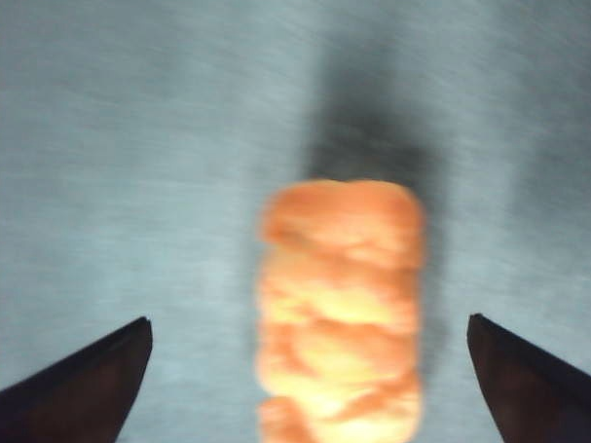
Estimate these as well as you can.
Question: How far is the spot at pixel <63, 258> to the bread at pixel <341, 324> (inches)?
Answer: 5.9 inches.

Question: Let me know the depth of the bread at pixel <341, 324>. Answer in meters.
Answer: 0.133 meters.

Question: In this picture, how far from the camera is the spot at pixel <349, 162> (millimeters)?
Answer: 169 millimeters.

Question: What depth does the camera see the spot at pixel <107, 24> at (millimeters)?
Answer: 189 millimeters.

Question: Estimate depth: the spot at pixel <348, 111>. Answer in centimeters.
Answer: 16.7 centimeters.

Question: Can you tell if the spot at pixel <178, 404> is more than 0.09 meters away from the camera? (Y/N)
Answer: Y.

